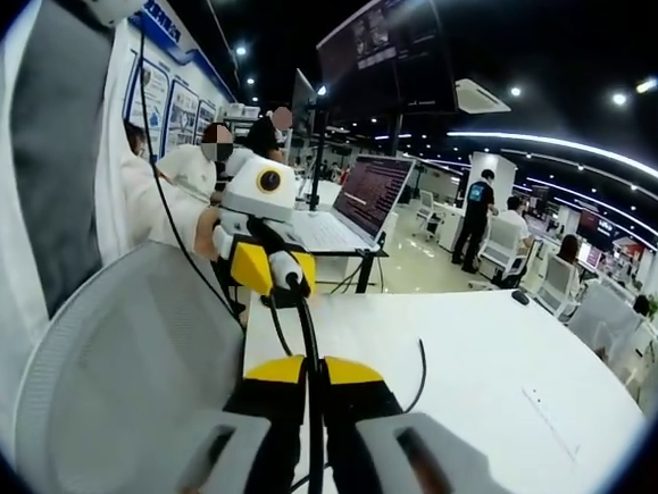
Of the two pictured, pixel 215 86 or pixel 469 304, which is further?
pixel 215 86

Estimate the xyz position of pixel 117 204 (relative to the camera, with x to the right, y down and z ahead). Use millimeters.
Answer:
(-272, -56, 216)

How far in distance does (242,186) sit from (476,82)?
10.651 ft

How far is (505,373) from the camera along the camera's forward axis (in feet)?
1.293

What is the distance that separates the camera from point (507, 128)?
10.144 feet

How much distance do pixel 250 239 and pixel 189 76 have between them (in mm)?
3154

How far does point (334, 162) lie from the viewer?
15.368ft

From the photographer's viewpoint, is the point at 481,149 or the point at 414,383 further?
the point at 481,149

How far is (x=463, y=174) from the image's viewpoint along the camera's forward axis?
502.5cm

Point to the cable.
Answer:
(307,329)

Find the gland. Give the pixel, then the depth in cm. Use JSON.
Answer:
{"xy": [286, 276], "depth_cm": 16.8}

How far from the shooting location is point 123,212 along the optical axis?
0.226 meters

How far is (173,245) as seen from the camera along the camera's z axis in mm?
292

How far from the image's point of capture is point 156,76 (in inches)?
52.99

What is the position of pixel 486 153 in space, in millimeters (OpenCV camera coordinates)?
(3937, -2314, 4677)

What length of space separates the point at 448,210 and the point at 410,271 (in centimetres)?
182.9

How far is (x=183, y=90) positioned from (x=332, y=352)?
10.037ft

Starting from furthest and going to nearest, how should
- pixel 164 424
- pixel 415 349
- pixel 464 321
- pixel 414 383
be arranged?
pixel 464 321 → pixel 415 349 → pixel 414 383 → pixel 164 424

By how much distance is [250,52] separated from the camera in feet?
8.547
